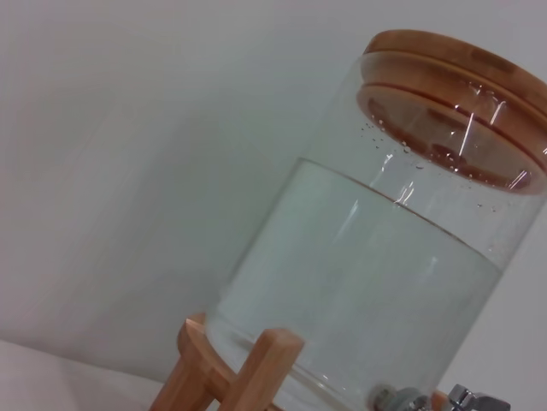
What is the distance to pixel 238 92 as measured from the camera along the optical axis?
445mm

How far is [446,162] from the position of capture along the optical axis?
301 mm

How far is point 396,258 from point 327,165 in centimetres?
6.6

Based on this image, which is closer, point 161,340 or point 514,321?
point 161,340

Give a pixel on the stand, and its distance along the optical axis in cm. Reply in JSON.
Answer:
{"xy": [227, 371], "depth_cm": 28.4}

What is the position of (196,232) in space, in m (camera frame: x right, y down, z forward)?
(-0.065, 0.022, 0.466)

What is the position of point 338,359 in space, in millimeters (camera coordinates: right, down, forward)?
(40, 84, 293)

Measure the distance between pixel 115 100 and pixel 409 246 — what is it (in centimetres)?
25.5

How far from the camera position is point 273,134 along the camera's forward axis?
0.469m

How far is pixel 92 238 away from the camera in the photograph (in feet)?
1.416

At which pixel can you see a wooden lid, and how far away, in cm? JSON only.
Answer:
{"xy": [461, 78], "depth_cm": 27.7}

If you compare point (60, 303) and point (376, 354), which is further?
point (60, 303)

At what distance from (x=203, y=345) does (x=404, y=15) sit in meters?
0.349

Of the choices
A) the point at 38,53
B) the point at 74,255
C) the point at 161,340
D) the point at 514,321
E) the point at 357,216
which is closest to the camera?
the point at 357,216

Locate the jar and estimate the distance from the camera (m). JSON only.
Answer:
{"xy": [376, 257], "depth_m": 0.285}

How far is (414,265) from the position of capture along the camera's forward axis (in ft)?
0.928

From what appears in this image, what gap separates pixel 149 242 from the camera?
452 mm

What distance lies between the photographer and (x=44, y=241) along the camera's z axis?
417mm

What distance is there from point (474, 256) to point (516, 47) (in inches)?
13.83

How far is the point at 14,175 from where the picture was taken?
15.56 inches
